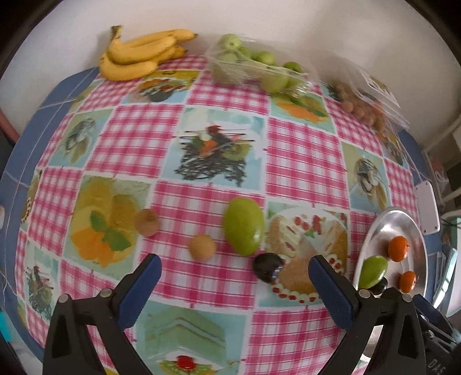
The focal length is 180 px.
(1) Turn the photo upside down with a half-turn. Is the brownish round fruit at (146, 219) then to the right or left of the green oval fruit at (244, 218)?
Solution: Right
(2) After releasing the green oval fruit at (244, 218), which way in the camera image should the wrist move to get to the brownish round fruit at (146, 219), right or left?
Solution: Left
